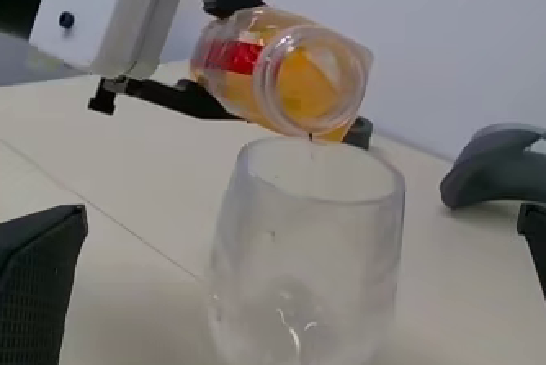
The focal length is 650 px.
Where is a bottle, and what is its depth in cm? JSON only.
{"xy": [288, 74], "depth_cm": 23.2}
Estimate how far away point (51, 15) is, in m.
0.221
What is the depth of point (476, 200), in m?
0.573
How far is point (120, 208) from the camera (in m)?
0.507
